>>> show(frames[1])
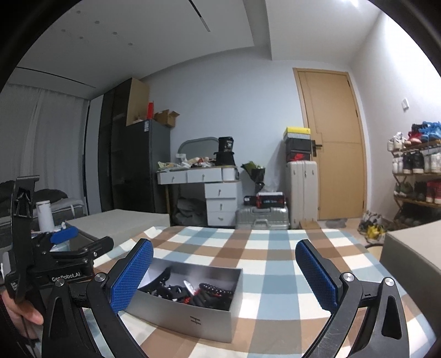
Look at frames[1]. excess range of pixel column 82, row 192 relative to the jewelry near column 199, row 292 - 2.16 m
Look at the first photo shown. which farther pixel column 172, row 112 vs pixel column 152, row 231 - pixel column 172, row 112
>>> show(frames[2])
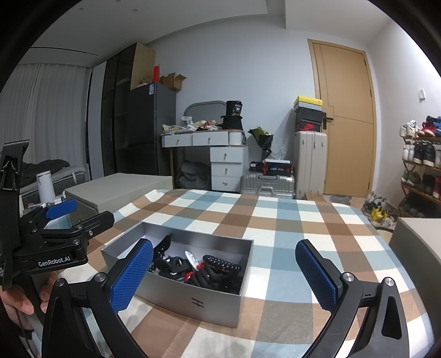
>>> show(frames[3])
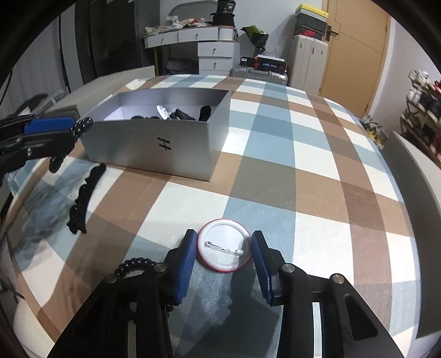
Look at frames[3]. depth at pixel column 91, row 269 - 0.10 m
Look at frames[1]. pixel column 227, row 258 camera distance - 0.39 m
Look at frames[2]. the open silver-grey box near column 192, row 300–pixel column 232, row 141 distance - 1.62 m
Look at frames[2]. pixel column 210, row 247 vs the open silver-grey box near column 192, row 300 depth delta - 0.09 m
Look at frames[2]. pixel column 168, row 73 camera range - 2.01 m
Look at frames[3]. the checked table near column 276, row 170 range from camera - 0.18 m
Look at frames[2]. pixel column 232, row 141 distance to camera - 1.64 m
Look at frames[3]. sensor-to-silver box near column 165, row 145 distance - 0.15 m
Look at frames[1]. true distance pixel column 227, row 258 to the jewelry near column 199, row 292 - 0.21 m
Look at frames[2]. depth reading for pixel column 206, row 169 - 2.02 m
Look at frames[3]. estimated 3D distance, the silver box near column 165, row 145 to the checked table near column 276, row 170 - 0.12 m
